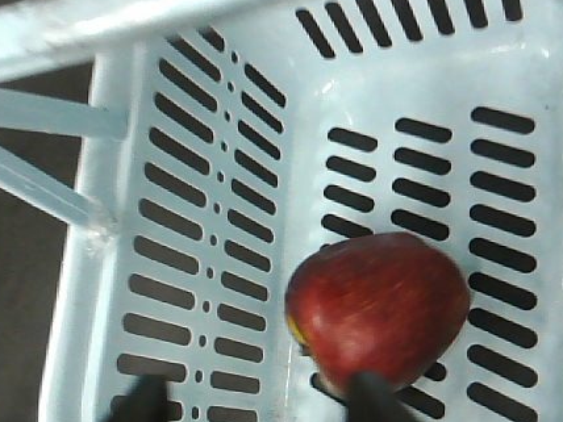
Which side of the red apple do I nudge, left or right, so it ends up closer to the middle of the image?
=> right
Which side should I shove the red apple from, left or right, so it slides out of the frame across the closer side edge?
=> left
